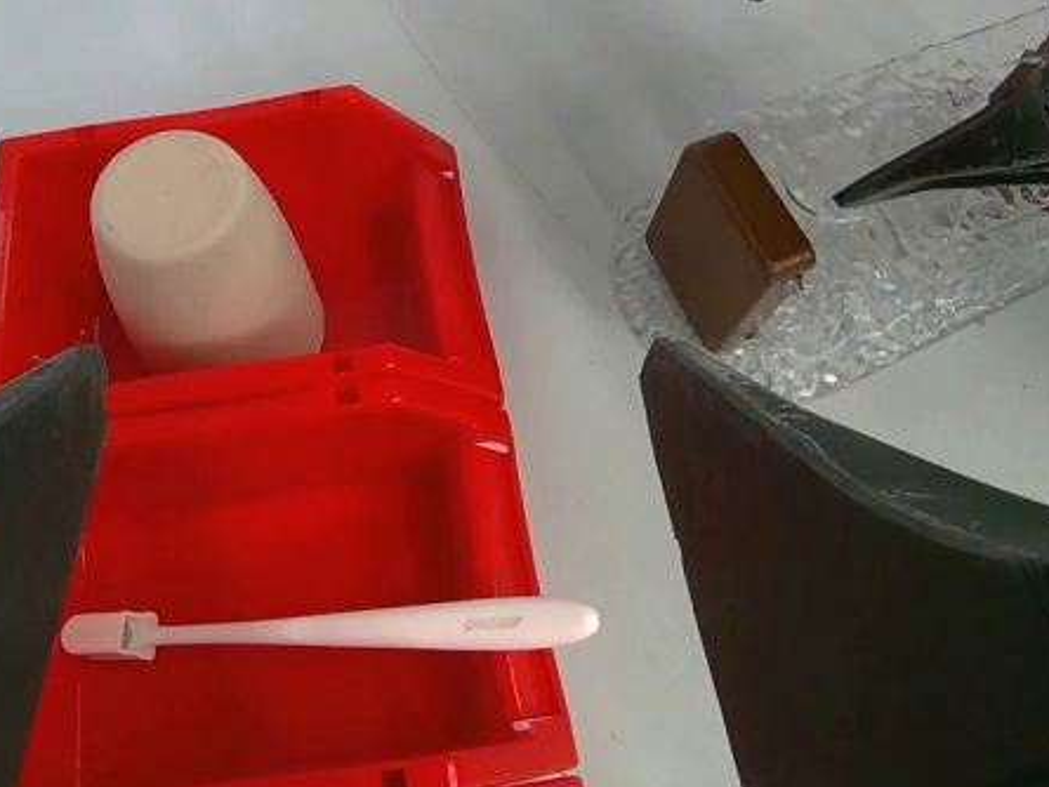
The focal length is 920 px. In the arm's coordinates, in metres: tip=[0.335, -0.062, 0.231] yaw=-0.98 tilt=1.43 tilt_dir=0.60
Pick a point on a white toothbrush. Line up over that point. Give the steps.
White toothbrush: at (500, 623)
Going straight down, the gripper lands at: (432, 621)
Offset right in the picture ≈ 0.022 m
Offset up in the picture ≈ -0.011 m
Picture right, in the arm's axes = (cos(yaw), sin(yaw)) = (cos(-0.98), sin(-0.98)) = (0.557, -0.830)
Picture up, in the arm's axes = (-sin(yaw), cos(yaw)) = (0.830, 0.557)
Move = offset right × picture right + offset up × picture up = 0.022 × (0.557, -0.830) + (-0.011) × (0.830, 0.557) = (0.003, -0.024) m
New position = tip + move = (0.335, -0.062) + (0.003, -0.024) = (0.338, -0.086) m
Length of the move = √(0.003² + (-0.024)²) = 0.024 m
Already lined up (within 0.02 m)? 0.024 ≥ 0.02, so no
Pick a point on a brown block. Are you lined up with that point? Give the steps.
Brown block: at (729, 248)
Going straight down, the gripper lands at: (432, 621)
Offset right in the picture ≈ 0.114 m
Offset up in the picture ≈ 0.115 m
Picture right, in the arm's axes = (cos(yaw), sin(yaw)) = (cos(-0.98), sin(-0.98)) = (0.557, -0.830)
Picture up, in the arm's axes = (-sin(yaw), cos(yaw)) = (0.830, 0.557)
Move = offset right × picture right + offset up × picture up = 0.114 × (0.557, -0.830) + 0.115 × (0.830, 0.557) = (0.159, -0.031) m
New position = tip + move = (0.335, -0.062) + (0.159, -0.031) = (0.494, -0.093) m
Length of the move = √(0.159² + (-0.031)²) = 0.162 m
Lined up (within 0.02 m)? 0.162 ≥ 0.02, so no
